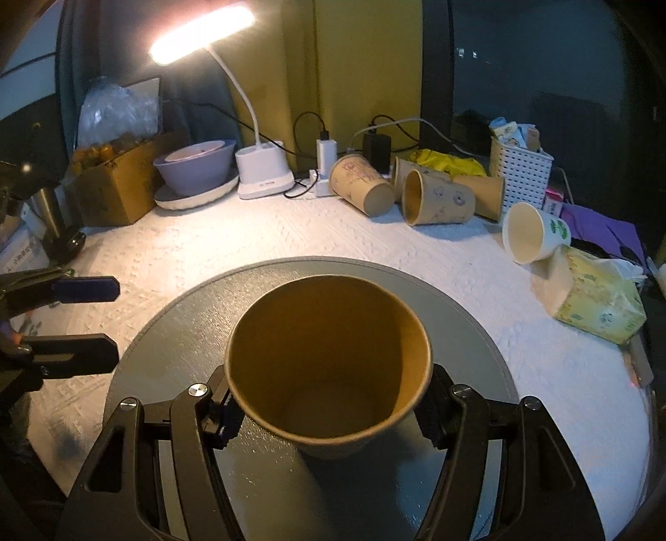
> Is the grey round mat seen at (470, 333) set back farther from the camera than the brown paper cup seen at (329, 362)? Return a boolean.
True
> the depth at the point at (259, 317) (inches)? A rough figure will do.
About 4 inches.
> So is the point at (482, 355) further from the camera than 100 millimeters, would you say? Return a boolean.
True
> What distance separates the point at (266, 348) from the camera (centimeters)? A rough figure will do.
The depth is 11 centimeters.
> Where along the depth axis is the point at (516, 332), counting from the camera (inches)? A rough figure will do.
7 inches from the camera.
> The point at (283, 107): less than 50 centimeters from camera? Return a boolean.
True
